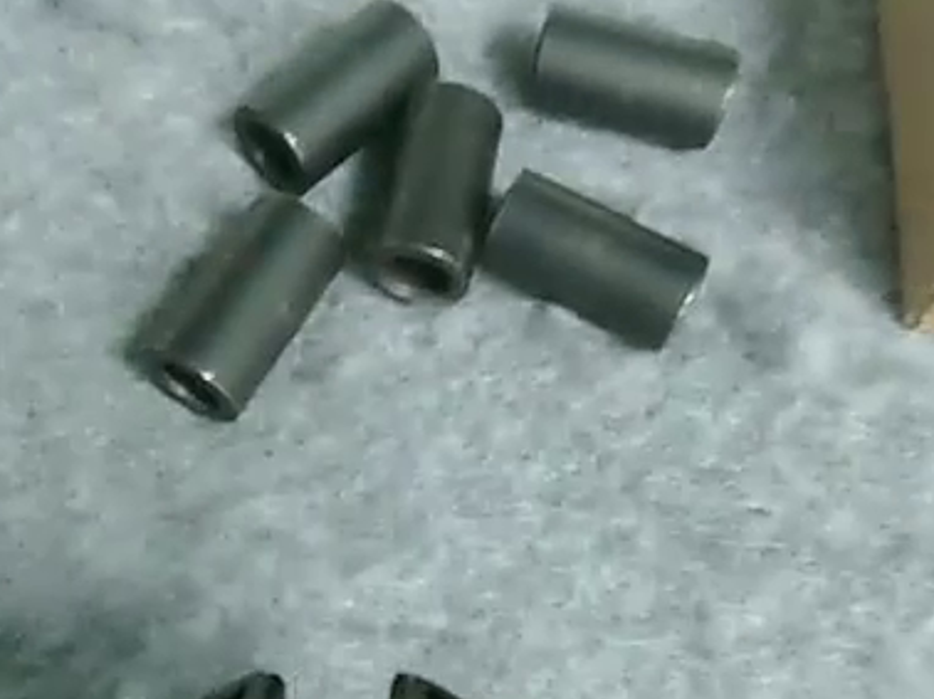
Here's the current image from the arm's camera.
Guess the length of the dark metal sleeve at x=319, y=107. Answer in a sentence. The longest visible dimension of the dark metal sleeve at x=319, y=107 is 4 centimeters.
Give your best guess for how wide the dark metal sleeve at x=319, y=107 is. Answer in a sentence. A gripper closing on the dark metal sleeve at x=319, y=107 needs an opening of about 2 centimeters.
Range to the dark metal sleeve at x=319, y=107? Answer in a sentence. The distance from the camera to the dark metal sleeve at x=319, y=107 is 18 centimeters.
